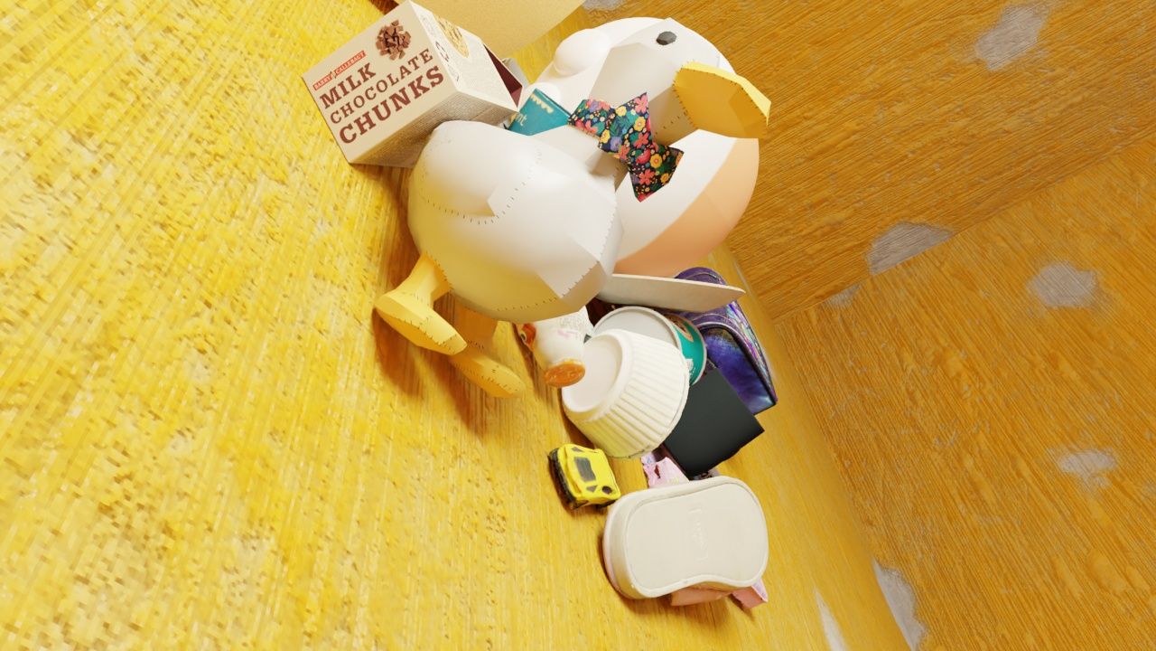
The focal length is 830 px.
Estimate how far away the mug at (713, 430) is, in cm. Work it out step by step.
Edge pixels: (669, 454), (740, 398)
Physical size parallel to the image plane: about 9.9 cm
Size in pixels = sqrt((740 - 669)^2 + (454 - 398)^2) = 90 px
Distance = focal length * physical size / size in pixels = 830 * 9.9 / 90 = 91.3 cm
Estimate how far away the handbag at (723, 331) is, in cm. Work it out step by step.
Edge pixels: (679, 274), (777, 400)
Physical size parallel to the image plane: about 23.3 cm
Size in pixels = sqrt((777 - 679)^2 + (400 - 274)^2) = 160 px
Distance = focal length * physical size / size in pixels = 830 * 23.3 / 160 = 120.9 cm
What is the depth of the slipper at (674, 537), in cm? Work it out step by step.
Edge pixels: (602, 537), (768, 537)
Physical size parallel to the image plane: about 15.0 cm
Size in pixels = 768 - 602 = 166 px
Distance = focal length * physical size / size in pixels = 830 * 15.0 / 166 = 75.0 cm
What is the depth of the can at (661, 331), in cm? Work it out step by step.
Edge pixels: (602, 317), (705, 368)
Physical size parallel to the image plane: about 12.5 cm
Size in pixels = sqrt((705 - 602)^2 + (368 - 317)^2) = 115 px
Distance = focal length * physical size / size in pixels = 830 * 12.5 / 115 = 90.2 cm
